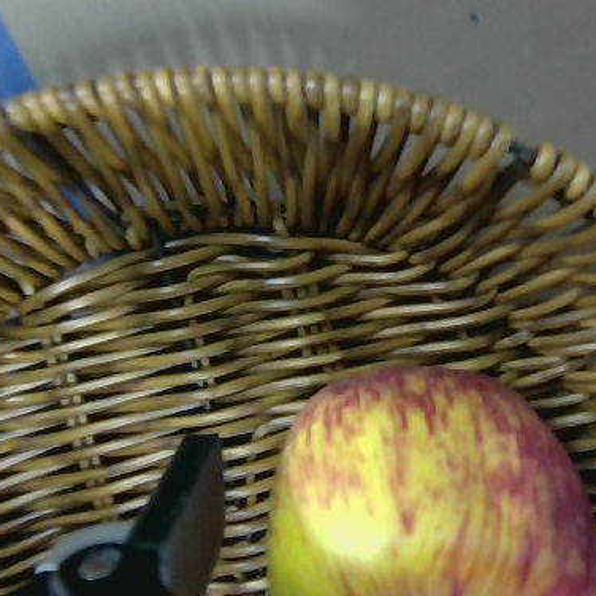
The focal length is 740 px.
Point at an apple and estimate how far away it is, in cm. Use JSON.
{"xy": [424, 484], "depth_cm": 13.5}
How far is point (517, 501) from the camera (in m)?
0.14
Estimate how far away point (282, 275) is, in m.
0.18
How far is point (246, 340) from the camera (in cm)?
18.4
